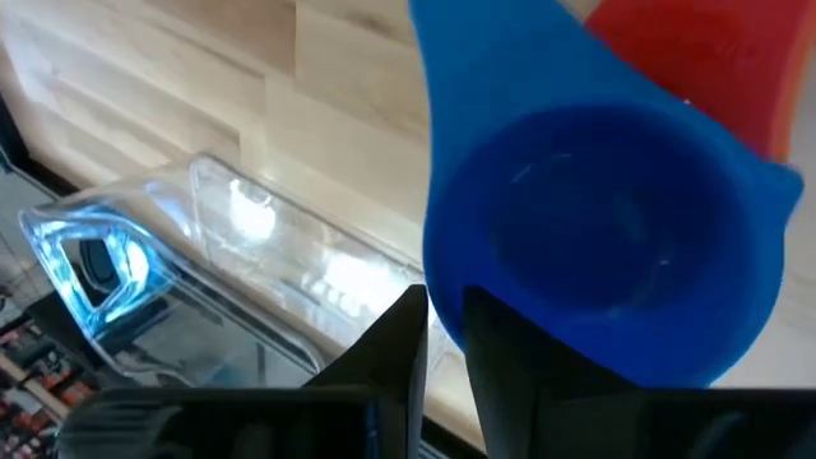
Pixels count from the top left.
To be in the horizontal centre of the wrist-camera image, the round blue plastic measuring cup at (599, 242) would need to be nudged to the left.
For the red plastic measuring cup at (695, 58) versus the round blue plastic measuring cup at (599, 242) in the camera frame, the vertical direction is up.
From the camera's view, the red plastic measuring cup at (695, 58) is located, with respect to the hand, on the right.
